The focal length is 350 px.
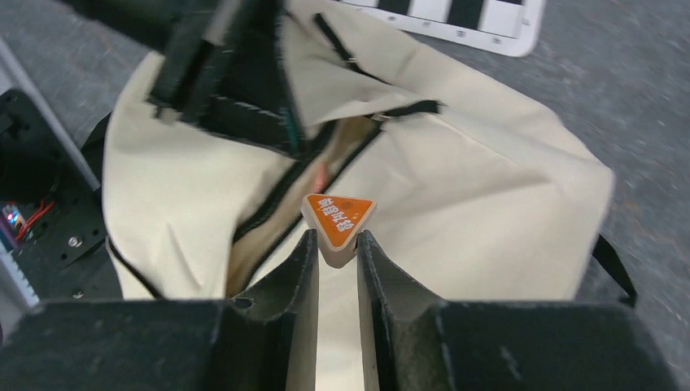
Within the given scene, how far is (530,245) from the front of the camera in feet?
0.852

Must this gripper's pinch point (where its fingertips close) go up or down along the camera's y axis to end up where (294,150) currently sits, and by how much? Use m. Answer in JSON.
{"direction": "up", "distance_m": 0.047}

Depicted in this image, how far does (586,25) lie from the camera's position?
1.165 feet

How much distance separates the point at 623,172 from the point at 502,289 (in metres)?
0.200

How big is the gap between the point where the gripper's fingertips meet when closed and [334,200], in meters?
0.021

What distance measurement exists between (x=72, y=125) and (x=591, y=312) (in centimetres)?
47.6

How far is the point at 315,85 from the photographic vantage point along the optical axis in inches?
12.08

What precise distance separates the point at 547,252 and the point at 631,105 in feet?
0.680

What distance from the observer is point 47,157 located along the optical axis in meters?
0.356

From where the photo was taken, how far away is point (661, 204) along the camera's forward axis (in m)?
0.334

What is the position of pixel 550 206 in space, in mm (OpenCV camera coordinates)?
(154, 7, 259)

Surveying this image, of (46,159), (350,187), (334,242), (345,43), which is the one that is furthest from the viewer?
(46,159)

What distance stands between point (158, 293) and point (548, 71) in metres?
0.422

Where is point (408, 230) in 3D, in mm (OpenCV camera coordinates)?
(44, 23, 233)

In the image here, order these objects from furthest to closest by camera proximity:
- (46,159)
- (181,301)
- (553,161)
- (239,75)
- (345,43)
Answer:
1. (46,159)
2. (345,43)
3. (553,161)
4. (239,75)
5. (181,301)

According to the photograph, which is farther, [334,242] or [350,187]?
[350,187]

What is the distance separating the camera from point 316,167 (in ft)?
0.863

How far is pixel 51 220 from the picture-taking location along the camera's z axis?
1.169 feet

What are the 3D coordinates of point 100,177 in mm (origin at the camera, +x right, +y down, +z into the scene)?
(-251, -20, 361)

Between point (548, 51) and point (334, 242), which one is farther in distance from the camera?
point (548, 51)

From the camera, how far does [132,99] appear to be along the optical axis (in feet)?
0.903

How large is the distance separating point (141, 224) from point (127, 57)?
20.7 cm

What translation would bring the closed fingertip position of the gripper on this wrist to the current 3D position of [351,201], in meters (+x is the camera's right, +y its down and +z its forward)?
(0.006, -0.015, 0.012)

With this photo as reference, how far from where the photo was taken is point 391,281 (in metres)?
0.090

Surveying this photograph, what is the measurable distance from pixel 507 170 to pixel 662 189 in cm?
19.2

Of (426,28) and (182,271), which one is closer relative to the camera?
(182,271)

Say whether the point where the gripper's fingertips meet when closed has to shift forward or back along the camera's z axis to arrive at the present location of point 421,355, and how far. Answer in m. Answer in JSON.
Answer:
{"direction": "back", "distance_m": 0.110}
